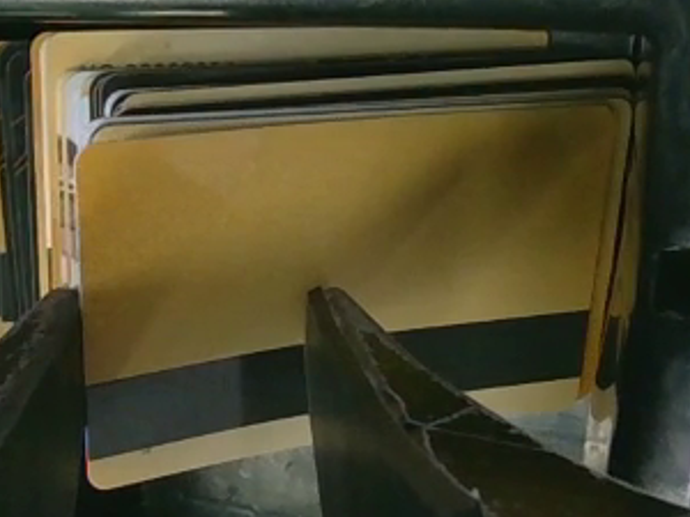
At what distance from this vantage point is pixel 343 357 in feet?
0.376

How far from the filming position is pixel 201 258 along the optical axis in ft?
0.438

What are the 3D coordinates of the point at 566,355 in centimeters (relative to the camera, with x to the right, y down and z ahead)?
(3.1, 1.3, 14.8)

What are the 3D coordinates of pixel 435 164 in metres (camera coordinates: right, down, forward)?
(0.011, -0.013, 0.133)

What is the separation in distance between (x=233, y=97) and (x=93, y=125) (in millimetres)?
18

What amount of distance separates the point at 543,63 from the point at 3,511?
84mm

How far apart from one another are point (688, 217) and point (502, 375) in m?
0.036

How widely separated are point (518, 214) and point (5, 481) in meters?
0.079

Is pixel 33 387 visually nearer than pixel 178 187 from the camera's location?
Yes

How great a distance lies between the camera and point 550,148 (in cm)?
13.4

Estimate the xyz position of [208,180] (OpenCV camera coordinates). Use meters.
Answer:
(-0.018, -0.010, 0.128)

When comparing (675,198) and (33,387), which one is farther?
(675,198)

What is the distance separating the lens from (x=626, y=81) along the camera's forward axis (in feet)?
0.425

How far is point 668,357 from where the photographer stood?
13.2cm

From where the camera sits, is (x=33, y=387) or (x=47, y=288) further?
(x=47, y=288)

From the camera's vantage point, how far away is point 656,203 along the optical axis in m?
0.126

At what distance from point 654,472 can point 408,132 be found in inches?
2.14

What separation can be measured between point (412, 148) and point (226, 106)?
2.5cm

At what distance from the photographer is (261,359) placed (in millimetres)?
142

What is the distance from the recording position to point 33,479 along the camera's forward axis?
0.320 feet

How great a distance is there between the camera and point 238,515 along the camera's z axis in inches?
8.92
